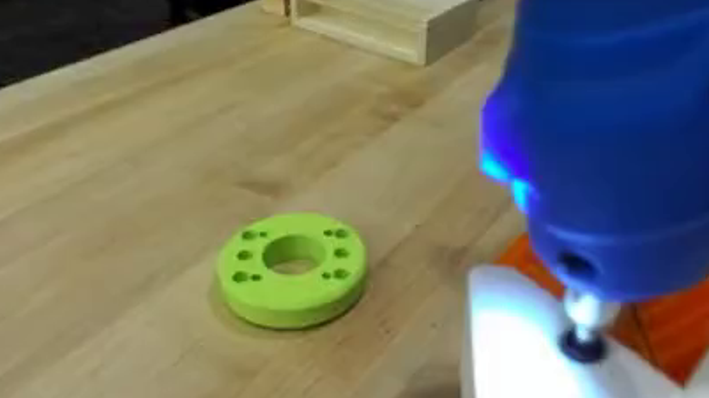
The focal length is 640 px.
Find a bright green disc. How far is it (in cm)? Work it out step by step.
Location: (292, 259)
Edges: (216, 271), (365, 271)
Apparent span = 365 - 216 = 149 px
Real span: about 8.6 cm
Distance = focal length * real span / apparent span = 640 * 8.6 / 149 = 36.9 cm
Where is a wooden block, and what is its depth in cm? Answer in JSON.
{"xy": [395, 15], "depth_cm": 67.7}
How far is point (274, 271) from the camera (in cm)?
40.1
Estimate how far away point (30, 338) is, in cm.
34.8
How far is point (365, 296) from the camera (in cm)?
39.3
